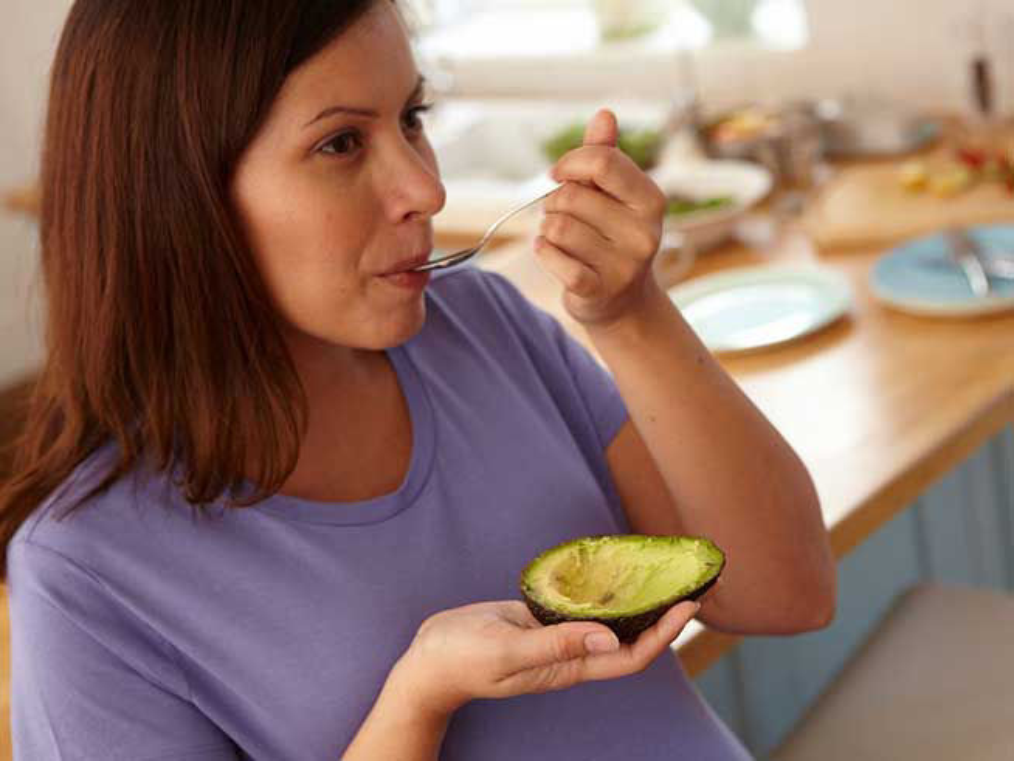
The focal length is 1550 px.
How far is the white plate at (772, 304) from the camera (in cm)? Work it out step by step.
Opposite edges: (687, 321), (850, 289)
Physical size parallel to the image plane ≈ 24.7 cm
Apparent size = √((850 - 687)² + (321 - 289)²) = 166 px
Distance from the camera = focal length · physical size / apparent size = 1550 · 24.7 / 166 = 230.6 cm
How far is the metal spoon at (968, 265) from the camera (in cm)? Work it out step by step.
Opposite edges: (952, 228), (987, 295)
Physical size parallel to the image plane ≈ 10.9 cm
Apparent size = √((987 - 952)² + (295 - 228)²) = 76 px
Distance from the camera = focal length · physical size / apparent size = 1550 · 10.9 / 76 = 222.3 cm
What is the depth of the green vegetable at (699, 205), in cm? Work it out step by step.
Opposite edges: (666, 201), (731, 203)
Physical size parallel to the image plane ≈ 11.1 cm
Apparent size = √((731 - 666)² + (203 - 201)²) = 65 px
Distance from the camera = focal length · physical size / apparent size = 1550 · 11.1 / 65 = 264.7 cm
